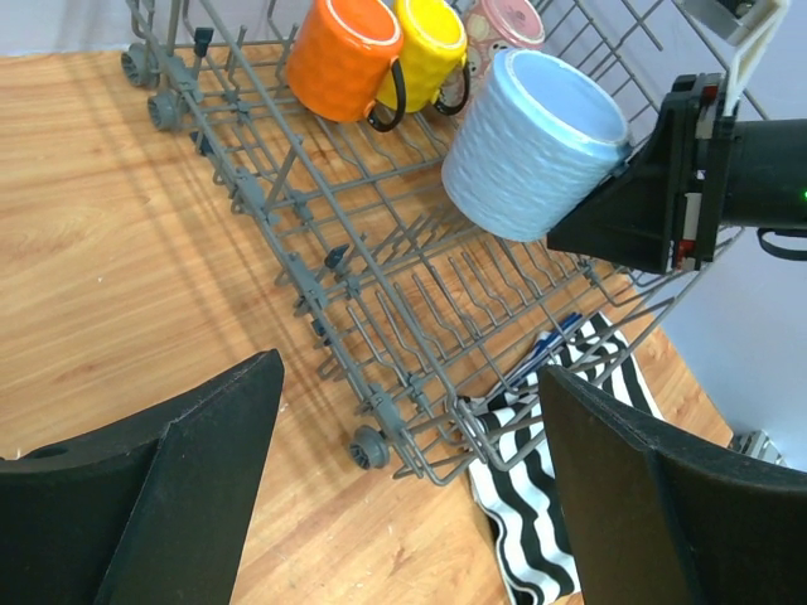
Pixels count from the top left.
- Distance from camera: which is greater, the light blue mug or the rack?
- the rack
- How much jaw opening does the light blue mug require?
- ~88 millimetres
